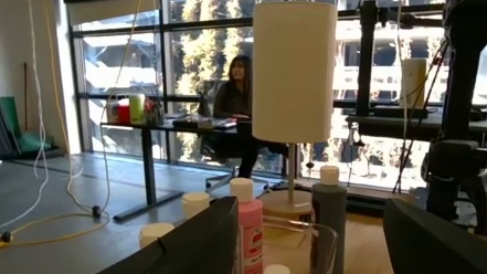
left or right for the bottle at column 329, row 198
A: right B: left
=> A: right
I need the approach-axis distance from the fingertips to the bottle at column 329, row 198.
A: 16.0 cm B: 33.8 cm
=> B: 33.8 cm
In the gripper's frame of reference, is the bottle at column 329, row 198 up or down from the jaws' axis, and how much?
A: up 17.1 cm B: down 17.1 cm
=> B: down 17.1 cm
